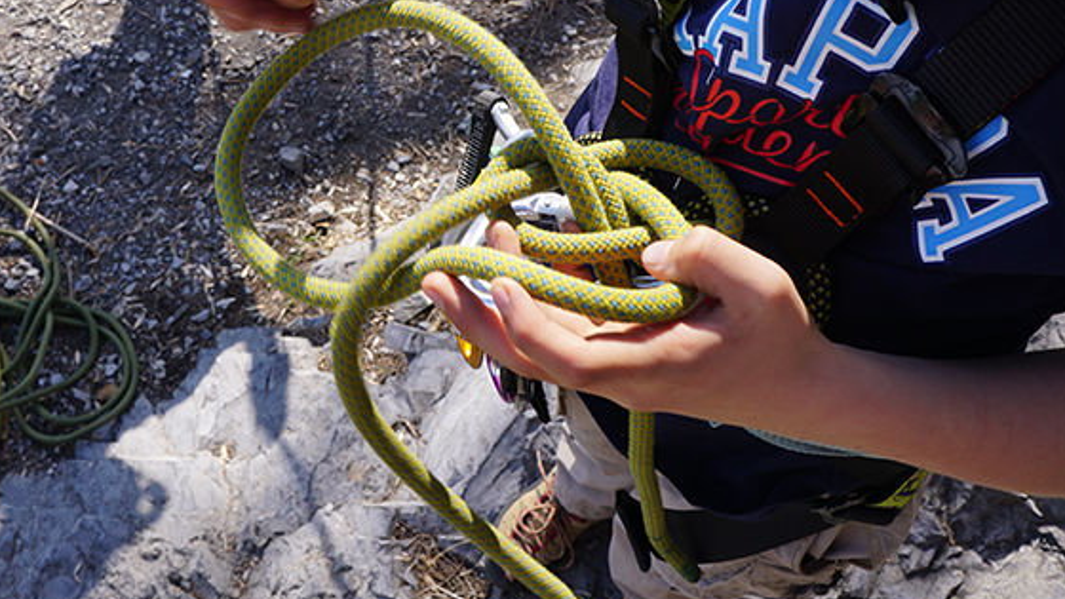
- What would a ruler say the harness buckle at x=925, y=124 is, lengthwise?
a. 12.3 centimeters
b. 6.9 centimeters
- b
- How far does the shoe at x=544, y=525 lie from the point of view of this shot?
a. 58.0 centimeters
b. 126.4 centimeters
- b
